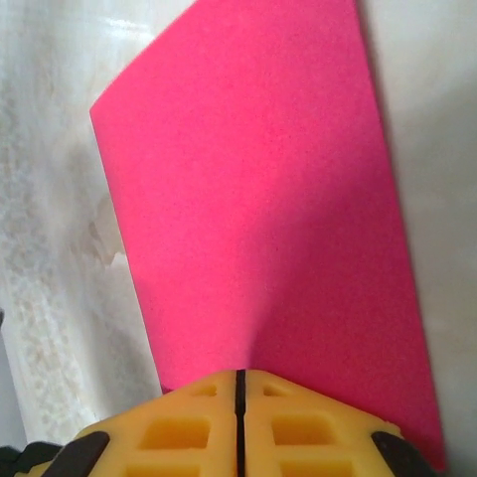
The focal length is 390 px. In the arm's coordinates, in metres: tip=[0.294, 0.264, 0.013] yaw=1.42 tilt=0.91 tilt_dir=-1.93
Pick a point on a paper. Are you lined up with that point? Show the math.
Paper: pixel (260, 199)
Spot straight below the gripper: (260, 381)
Gap right in the picture ≈ 0.000 m
Gap up in the picture ≈ 0.046 m
Picture right, in the arm's axes = (cos(yaw), sin(yaw)) = (cos(1.42), sin(1.42)) = (0.150, 0.989)
Picture up, in the arm's axes = (-sin(yaw), cos(yaw)) = (-0.989, 0.150)
Move = gap right × picture right + gap up × picture up = 0.000 × (0.150, 0.989) + 0.046 × (-0.989, 0.150) = (-0.045, 0.007) m
Target = tip + move = (0.294, 0.264) + (-0.045, 0.007) = (0.249, 0.271) m
Length of the move = √((-0.045)² + 0.007²) = 0.046 m
Lined up (within 0.02 m)? 0.046 ≥ 0.02, so no
